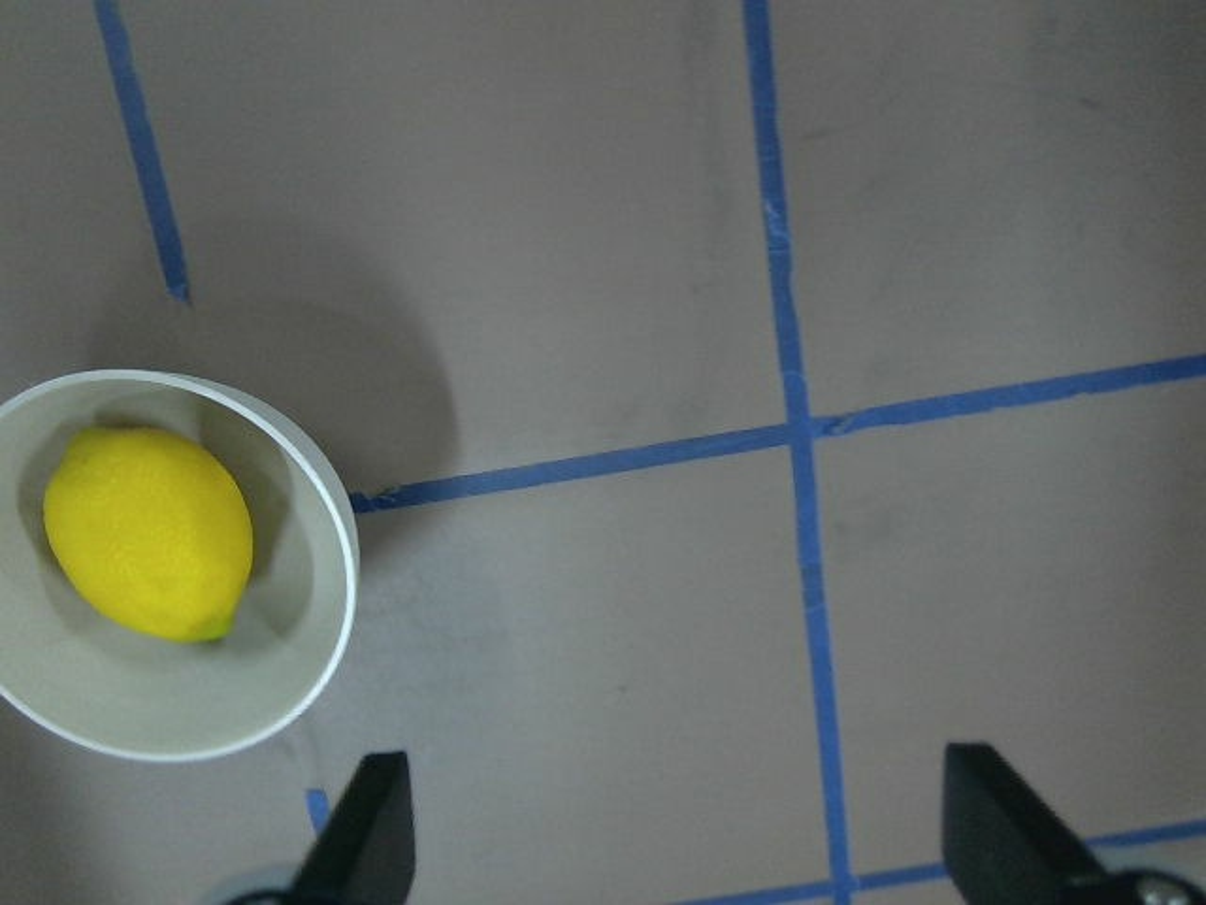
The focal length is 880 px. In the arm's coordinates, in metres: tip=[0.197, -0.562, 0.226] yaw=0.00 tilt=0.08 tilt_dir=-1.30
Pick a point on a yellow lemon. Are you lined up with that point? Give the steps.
Yellow lemon: pixel (147, 523)
Spot straight below the gripper: (623, 487)
Gap right in the image ~ -0.178 m
Gap up in the image ~ 0.005 m (as if seen from straight overhead; perspective puts the point's pixel below the landing spot)
Image right, in the arm's axes = (cos(yaw), sin(yaw)) = (cos(0.00), sin(0.00)) = (1.000, 0.000)
Image up, in the arm's axes = (-sin(yaw), cos(yaw)) = (0.000, 1.000)
Move = gap right * image right + gap up * image up = -0.178 * (1.000, 0.000) + 0.005 * (0.000, 1.000) = (-0.178, 0.005) m
Goal = tip + move = (0.197, -0.562) + (-0.178, 0.005) = (0.019, -0.557) m
Length of the move = sqrt((-0.178)**2 + 0.005**2) = 0.178 m
Lined up (within 0.02 m)? 0.178 >= 0.02, so no
